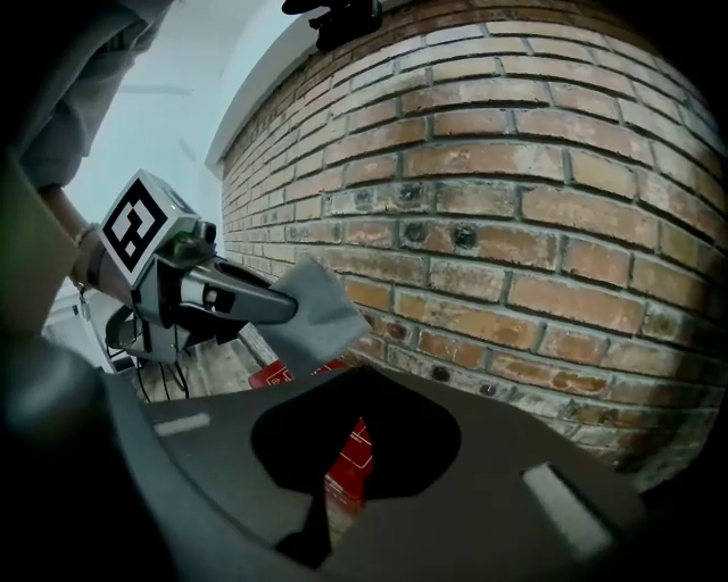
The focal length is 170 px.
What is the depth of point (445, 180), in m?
0.215
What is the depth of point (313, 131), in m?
0.345
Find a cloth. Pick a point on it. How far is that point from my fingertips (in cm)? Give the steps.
Where the fingertips would meet: at (352, 366), depth ~ 10.7 cm
Cloth: at (315, 312), depth ~ 17.2 cm
Forward = object depth - fingertip depth = 17.2 - 10.7 = 6.5 cm
Right of the fingertips ~ -4.2 cm
Down from the fingertips ~ -2.6 cm
Straight-line distance = sqrt(forward**2 + right**2 + down**2) = sqrt(6.5**2 + (-4.2)**2 + (-2.6)**2) = 8.2 cm
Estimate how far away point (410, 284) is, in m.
0.284
